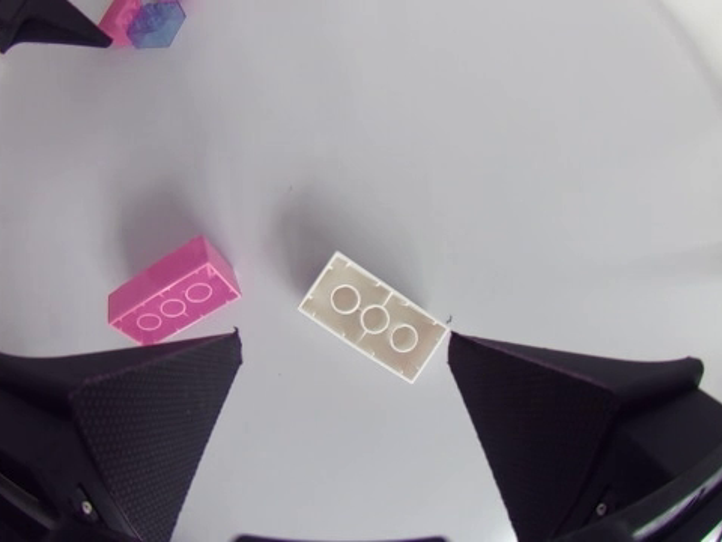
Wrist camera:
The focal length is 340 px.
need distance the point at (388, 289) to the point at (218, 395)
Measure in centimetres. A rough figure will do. 9
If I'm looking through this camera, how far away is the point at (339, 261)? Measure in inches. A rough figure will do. 6
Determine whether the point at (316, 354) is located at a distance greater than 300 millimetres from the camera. No.
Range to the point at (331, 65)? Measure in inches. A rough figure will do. 7
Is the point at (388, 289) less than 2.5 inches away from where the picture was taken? No.
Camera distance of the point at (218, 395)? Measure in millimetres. 96
